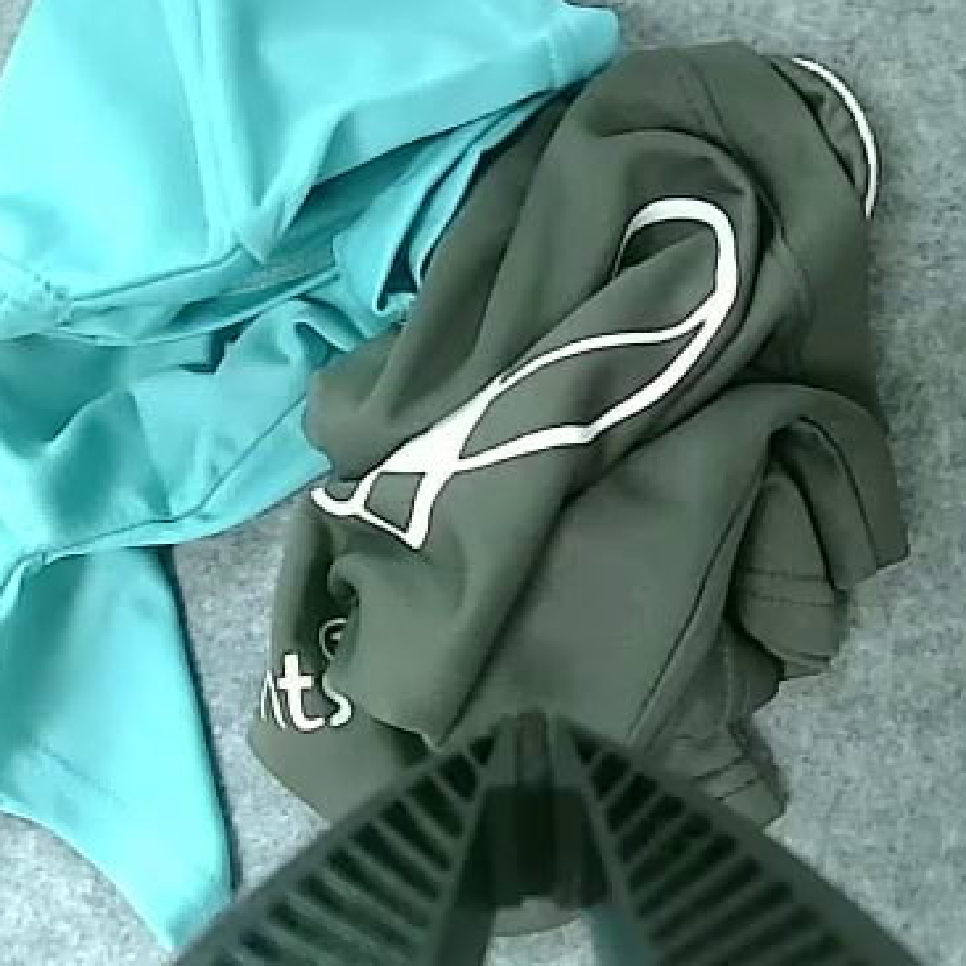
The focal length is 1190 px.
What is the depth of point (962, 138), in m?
0.255
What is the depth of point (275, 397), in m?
0.253
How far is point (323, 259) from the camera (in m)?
0.252
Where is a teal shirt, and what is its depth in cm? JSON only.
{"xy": [178, 172], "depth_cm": 23.7}
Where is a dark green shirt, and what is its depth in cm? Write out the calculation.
Position in the image: (624, 384)
Edges: (306, 424), (884, 438)
Size in pixels = sqrt((884 - 306)^2 + (438 - 424)^2) = 578 px
True size: about 11.5 cm
Depth = focal length * true size / size in pixels = 1190 * 11.5 / 578 = 23.7 cm
